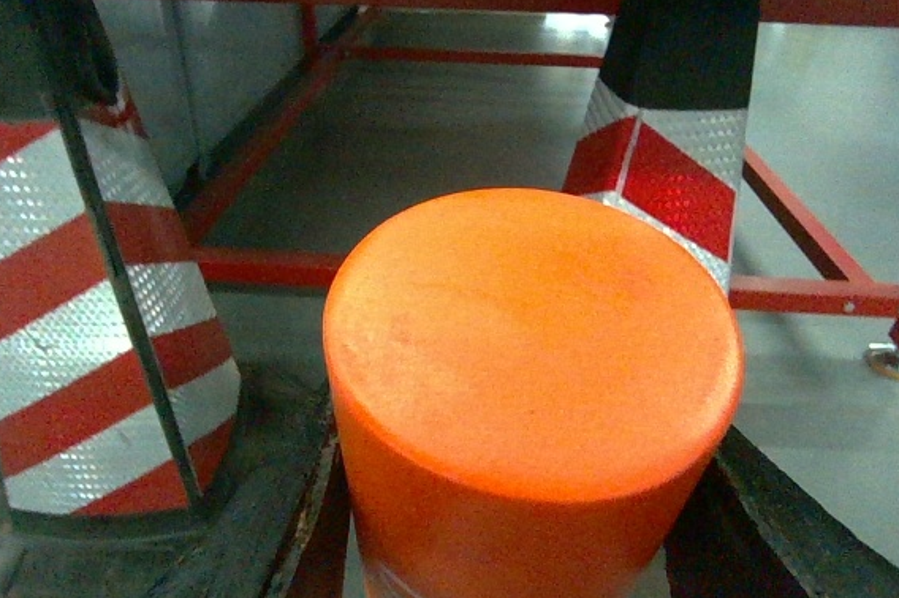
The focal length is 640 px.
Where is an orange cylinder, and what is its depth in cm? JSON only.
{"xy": [535, 355], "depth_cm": 6.2}
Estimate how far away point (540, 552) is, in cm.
6.2
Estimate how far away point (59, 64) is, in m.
0.461
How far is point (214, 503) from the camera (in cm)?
66.8
